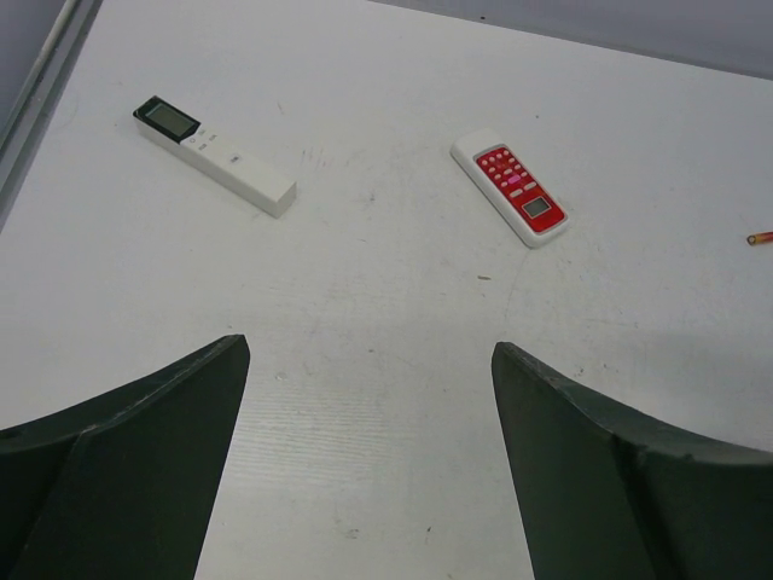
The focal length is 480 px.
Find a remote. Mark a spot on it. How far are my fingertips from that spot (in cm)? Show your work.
Where the fingertips would meet: at (367, 350), depth: about 14.9 cm
Remote: at (535, 216), depth: about 43.9 cm
Ahead = object depth - fingertip depth = 43.9 - 14.9 = 29.0 cm
Right of the fingertips: about 14.6 cm
Down from the fingertips: about -9.0 cm
Total distance = sqrt(ahead^2 + right^2 + down^2) = sqrt(29.0^2 + 14.6^2 + (-9.0)^2) = 33.7 cm
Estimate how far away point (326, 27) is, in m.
0.52
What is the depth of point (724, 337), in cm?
44.0
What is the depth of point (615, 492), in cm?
6.9
